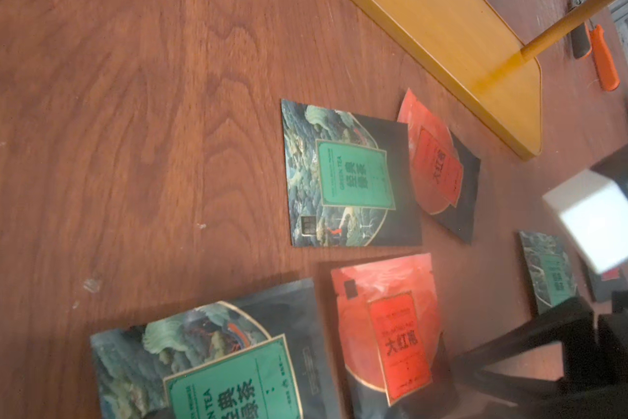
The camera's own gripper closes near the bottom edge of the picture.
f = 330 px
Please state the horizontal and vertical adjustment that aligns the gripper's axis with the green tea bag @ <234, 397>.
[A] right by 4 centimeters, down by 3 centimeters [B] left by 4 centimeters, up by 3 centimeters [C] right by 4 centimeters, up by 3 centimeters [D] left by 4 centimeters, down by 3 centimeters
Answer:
D
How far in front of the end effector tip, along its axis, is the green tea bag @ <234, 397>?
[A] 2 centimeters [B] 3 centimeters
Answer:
B
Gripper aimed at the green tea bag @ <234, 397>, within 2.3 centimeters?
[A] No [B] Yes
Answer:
A
